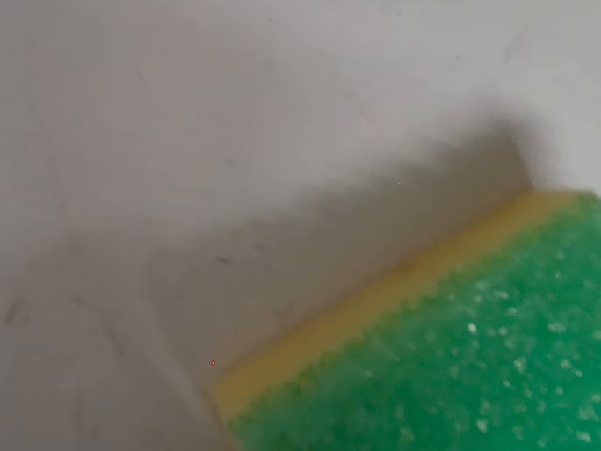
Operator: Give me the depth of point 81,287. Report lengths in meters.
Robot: 0.086
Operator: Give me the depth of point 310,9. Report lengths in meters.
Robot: 0.095
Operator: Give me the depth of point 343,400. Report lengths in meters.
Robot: 0.087
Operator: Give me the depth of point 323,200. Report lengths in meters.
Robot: 0.099
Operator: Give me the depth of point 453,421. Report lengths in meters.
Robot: 0.092
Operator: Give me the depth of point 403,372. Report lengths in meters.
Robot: 0.090
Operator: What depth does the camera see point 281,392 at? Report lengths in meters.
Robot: 0.085
